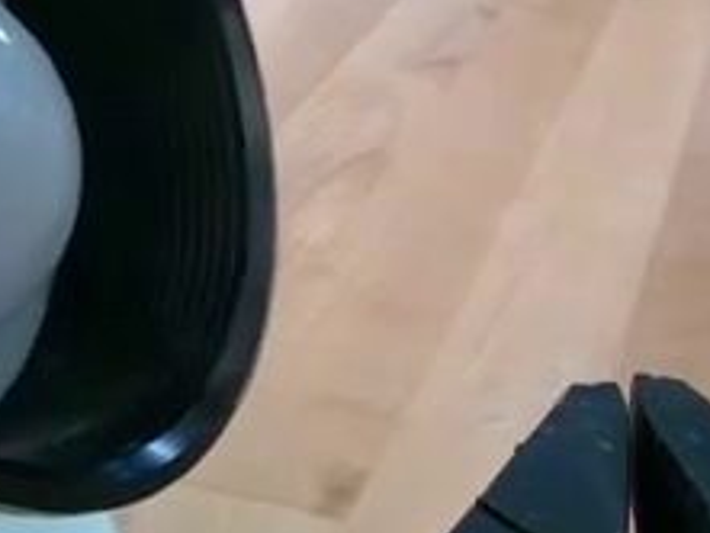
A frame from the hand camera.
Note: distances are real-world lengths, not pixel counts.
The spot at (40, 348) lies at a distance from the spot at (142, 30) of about 0.054 m.
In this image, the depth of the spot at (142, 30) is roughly 0.178 m.
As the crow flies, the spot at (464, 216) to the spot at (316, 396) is 0.085 m.
